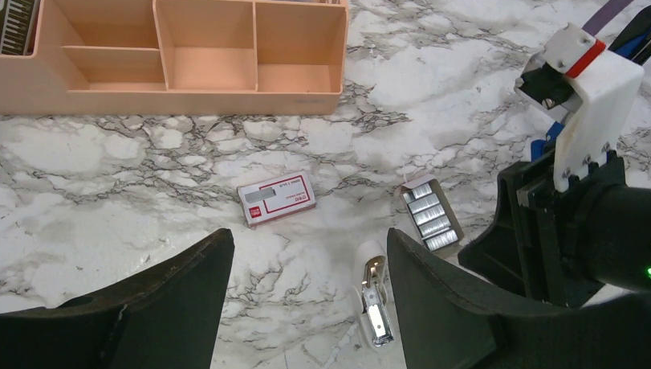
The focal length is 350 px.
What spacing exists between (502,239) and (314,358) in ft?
0.623

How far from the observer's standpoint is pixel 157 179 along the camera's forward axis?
33.0 centimetres

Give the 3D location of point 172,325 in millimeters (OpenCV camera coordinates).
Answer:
(-39, 36, 88)

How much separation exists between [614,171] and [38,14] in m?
0.412

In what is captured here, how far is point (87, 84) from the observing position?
1.082 ft

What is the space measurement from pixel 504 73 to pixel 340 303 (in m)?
0.348

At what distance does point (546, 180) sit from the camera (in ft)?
0.626

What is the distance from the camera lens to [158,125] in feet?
1.133

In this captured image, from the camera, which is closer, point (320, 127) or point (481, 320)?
point (481, 320)

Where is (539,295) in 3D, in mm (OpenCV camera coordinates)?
(139, 72, 222)

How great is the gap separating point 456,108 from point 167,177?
0.326m

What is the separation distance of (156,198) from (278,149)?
126 mm

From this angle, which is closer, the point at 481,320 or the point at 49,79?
the point at 481,320

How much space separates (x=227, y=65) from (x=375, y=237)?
228mm

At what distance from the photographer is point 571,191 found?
0.624ft

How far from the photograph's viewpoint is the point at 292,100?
344 millimetres

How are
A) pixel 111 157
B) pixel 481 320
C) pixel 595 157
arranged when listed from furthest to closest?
pixel 111 157 → pixel 595 157 → pixel 481 320

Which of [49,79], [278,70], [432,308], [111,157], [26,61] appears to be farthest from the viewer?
[278,70]

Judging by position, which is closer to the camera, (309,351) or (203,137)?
(309,351)

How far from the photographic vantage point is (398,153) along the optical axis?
0.380m

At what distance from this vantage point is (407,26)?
1.423 ft

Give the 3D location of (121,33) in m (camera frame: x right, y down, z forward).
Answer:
(-0.187, -0.138, 0.319)

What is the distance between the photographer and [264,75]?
0.378 m
